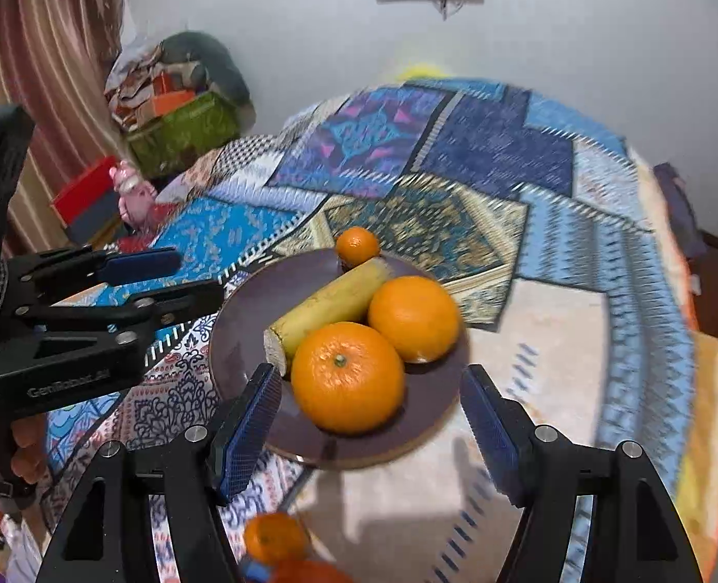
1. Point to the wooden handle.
No wooden handle in view
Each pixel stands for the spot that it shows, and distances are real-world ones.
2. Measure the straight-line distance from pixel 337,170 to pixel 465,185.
17.6 cm
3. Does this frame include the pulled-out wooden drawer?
No
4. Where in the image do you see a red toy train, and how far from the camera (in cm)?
Not found
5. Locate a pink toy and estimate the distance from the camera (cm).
133,192, 75.3 cm
